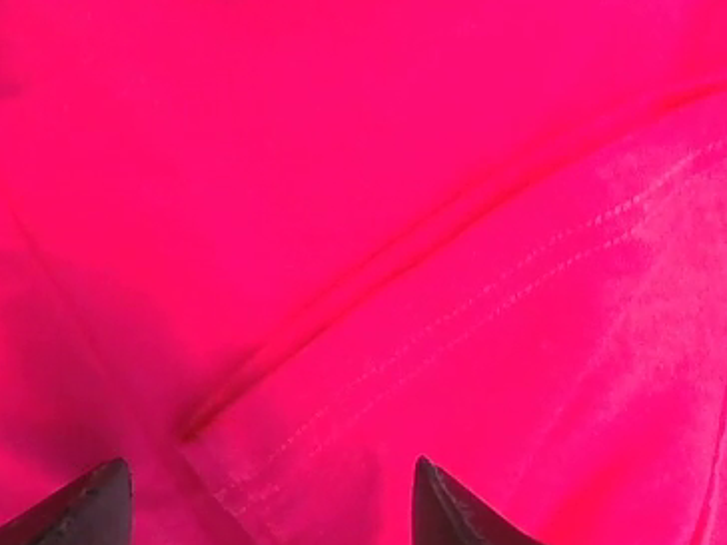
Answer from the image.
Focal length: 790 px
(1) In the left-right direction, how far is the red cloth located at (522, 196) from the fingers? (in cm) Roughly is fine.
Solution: Probably 5 centimetres right.
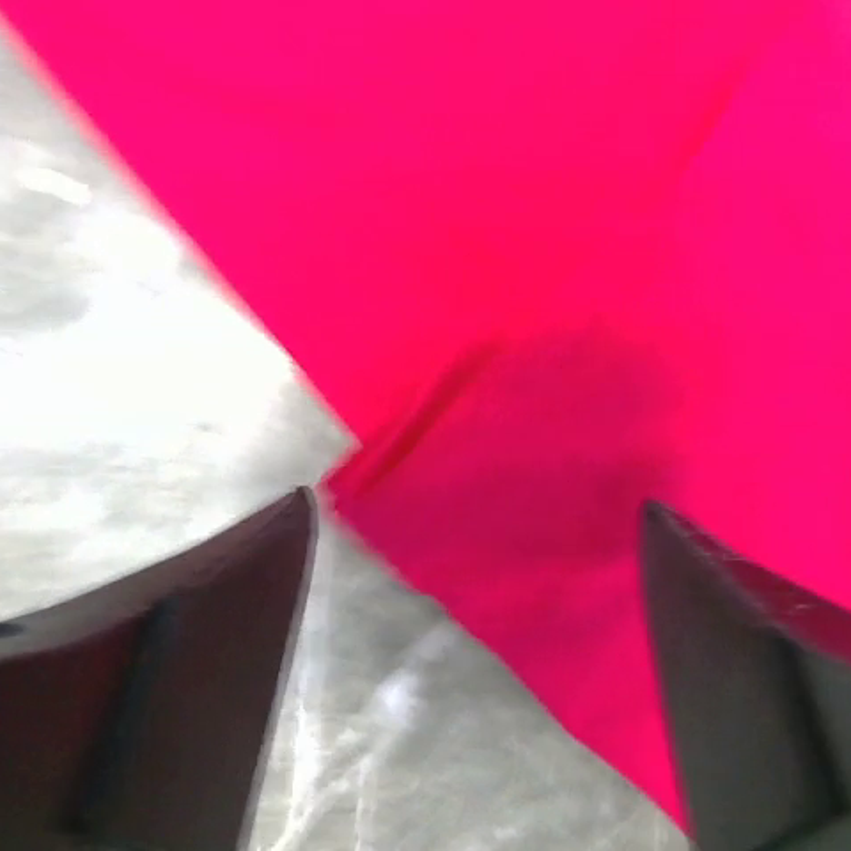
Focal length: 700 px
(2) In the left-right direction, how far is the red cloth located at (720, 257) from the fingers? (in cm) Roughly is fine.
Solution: Probably 7 centimetres right.
